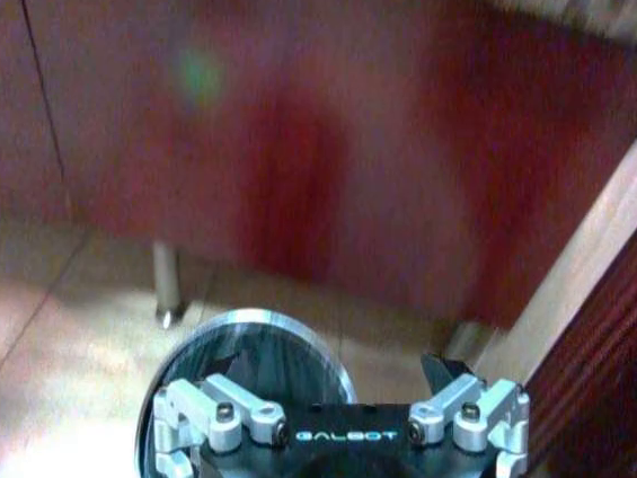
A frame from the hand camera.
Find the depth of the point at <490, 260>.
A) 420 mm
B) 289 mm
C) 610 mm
C
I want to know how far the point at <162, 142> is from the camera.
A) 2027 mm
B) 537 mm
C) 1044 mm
B
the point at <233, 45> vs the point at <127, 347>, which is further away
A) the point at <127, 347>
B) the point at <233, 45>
A
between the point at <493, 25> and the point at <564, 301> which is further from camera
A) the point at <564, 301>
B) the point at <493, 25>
A
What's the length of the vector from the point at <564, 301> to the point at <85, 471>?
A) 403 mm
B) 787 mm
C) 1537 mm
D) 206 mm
B
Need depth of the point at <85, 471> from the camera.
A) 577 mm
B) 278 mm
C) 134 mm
A
